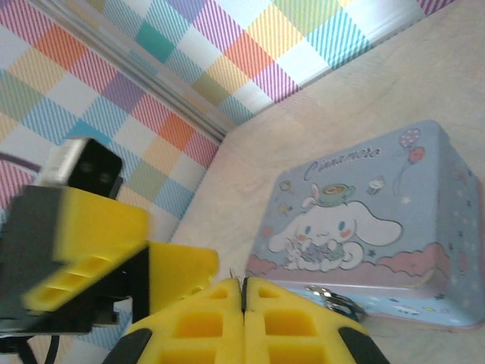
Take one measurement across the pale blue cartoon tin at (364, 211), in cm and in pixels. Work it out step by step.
Actual span ≈ 18.0 cm
Edges: (270, 197), (479, 229)
Span in the image = √((479 − 270)² + (229 − 197)²) = 211 px
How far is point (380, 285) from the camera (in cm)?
17.6
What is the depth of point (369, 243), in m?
0.200
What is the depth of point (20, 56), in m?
0.685
